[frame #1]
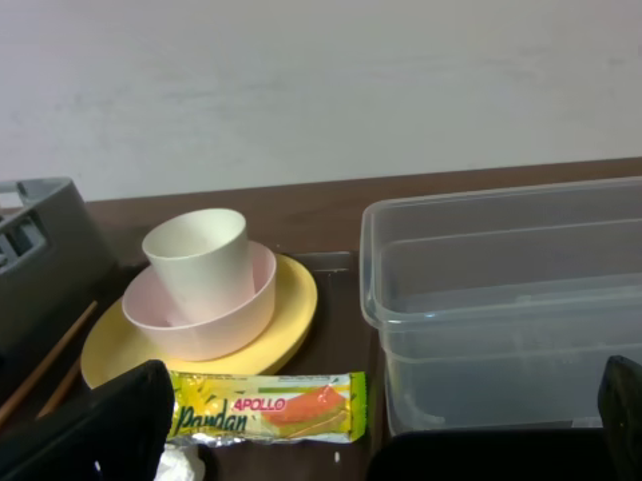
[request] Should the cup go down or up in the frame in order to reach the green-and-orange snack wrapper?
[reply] down
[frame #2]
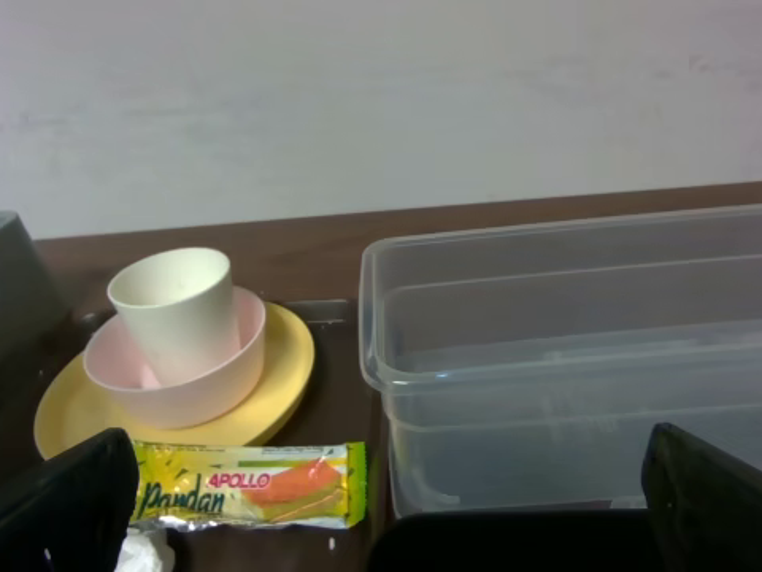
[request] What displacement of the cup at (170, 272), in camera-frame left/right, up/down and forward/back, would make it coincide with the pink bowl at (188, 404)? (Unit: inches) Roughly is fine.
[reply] right 1 inch; down 3 inches; back 1 inch
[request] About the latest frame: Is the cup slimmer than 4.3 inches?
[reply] yes
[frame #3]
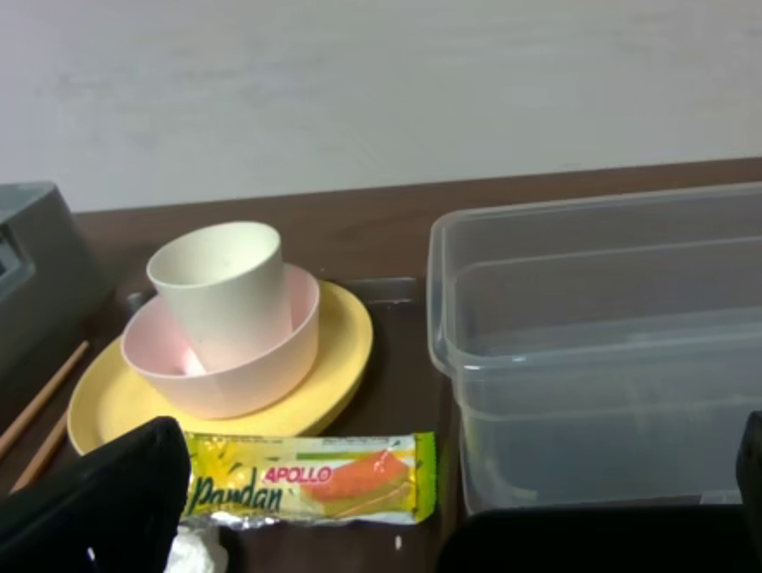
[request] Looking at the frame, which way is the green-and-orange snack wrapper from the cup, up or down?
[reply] down
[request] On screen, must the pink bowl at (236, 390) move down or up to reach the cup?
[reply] up
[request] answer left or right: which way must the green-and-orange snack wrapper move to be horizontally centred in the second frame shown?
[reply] right
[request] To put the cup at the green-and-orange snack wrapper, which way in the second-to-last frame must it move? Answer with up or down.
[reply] down
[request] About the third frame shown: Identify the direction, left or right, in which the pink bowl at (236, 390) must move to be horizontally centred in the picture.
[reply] right
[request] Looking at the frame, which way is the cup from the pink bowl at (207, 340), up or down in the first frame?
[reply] up
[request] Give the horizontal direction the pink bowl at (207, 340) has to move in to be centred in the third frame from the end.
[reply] right
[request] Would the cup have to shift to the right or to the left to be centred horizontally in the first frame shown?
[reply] right
